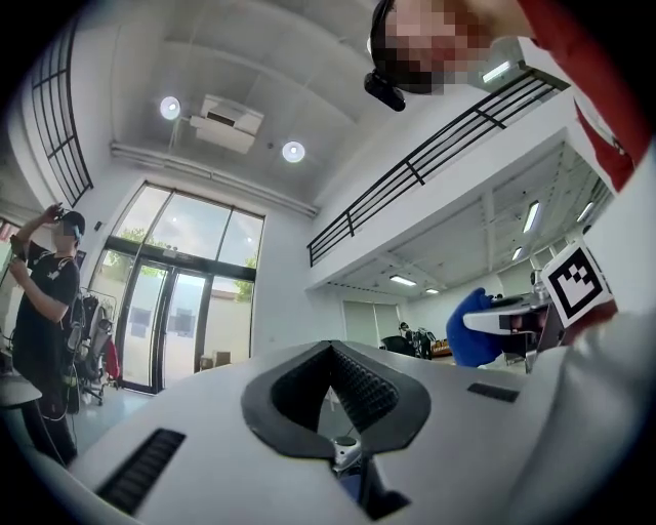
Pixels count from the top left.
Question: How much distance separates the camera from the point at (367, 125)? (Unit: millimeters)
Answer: 2995

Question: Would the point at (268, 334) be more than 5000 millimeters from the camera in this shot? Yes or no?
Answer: No

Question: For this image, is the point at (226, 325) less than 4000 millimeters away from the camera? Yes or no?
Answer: Yes

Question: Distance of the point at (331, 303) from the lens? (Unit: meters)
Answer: 4.140

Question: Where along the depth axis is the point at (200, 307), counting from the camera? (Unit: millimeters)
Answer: 2466

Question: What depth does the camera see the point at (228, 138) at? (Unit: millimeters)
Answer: 2658

